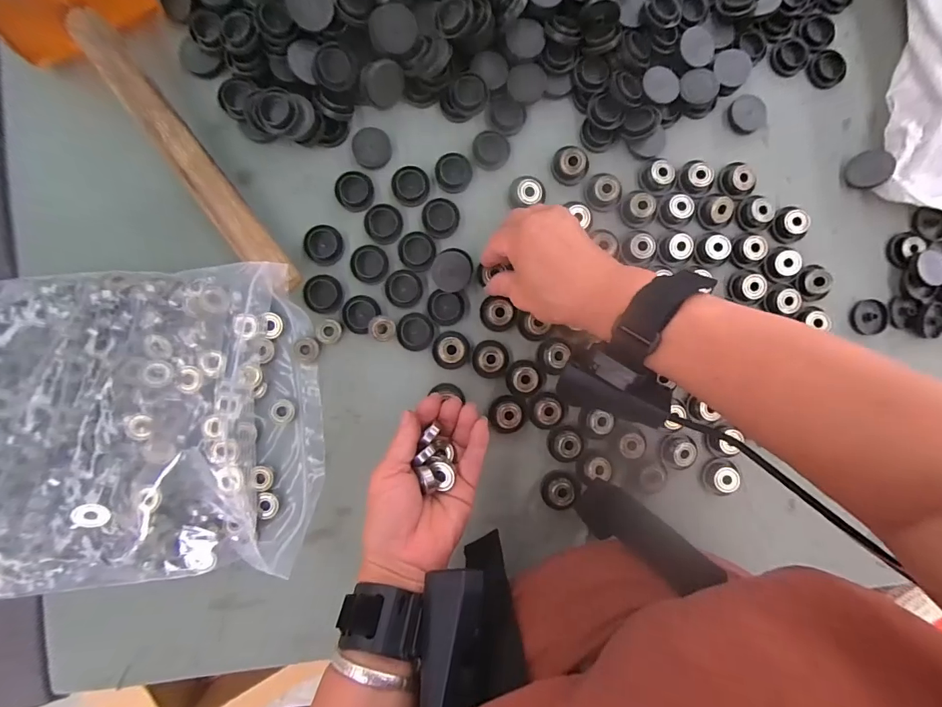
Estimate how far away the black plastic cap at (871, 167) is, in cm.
37.5
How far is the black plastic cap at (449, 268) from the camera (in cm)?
35.6
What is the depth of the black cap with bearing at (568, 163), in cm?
36.8
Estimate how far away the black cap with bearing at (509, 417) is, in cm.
36.0
